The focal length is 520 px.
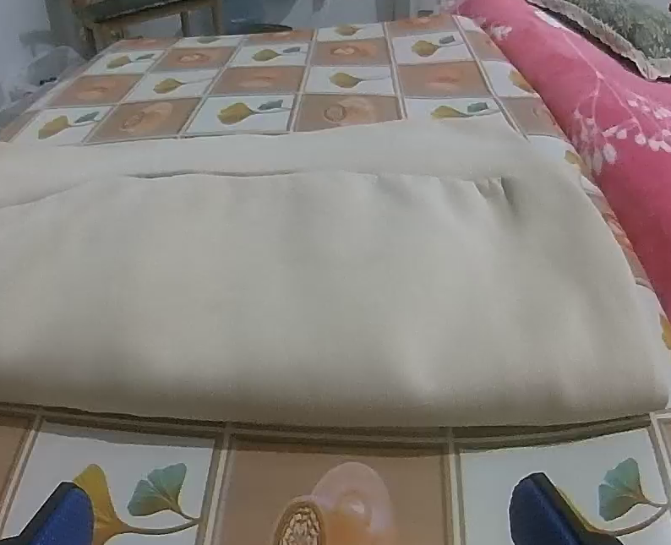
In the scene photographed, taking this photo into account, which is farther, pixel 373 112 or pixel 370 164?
pixel 373 112

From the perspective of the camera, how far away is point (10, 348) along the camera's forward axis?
0.676ft

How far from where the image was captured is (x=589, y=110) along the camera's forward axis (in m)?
0.438

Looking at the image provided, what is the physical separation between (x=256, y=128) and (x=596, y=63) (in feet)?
1.347

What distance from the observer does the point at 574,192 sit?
0.941ft

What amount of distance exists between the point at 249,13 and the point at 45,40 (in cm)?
84.4

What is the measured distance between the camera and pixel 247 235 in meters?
0.252

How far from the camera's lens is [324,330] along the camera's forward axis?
21.4 centimetres

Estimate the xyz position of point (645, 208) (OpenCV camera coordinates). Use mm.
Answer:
(222, -53, 326)

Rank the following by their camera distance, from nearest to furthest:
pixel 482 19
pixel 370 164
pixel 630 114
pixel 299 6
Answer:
pixel 370 164, pixel 630 114, pixel 482 19, pixel 299 6

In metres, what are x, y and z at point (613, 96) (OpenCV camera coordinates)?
(0.279, -0.184, 0.453)

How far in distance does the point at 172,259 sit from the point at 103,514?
0.120m

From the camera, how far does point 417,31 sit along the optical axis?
648 mm

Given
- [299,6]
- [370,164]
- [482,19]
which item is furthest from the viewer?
[299,6]

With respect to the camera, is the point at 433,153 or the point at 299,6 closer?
the point at 433,153

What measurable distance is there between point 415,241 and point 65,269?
174mm

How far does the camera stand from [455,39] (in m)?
0.614

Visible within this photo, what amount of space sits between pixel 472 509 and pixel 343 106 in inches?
15.45

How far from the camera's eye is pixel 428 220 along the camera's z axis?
0.873ft

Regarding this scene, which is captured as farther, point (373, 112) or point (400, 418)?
point (373, 112)

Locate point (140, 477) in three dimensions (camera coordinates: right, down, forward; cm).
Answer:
(-8.3, 8.7, 20.0)

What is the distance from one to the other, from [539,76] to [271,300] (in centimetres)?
46.2

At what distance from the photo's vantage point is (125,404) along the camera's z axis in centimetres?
20.3
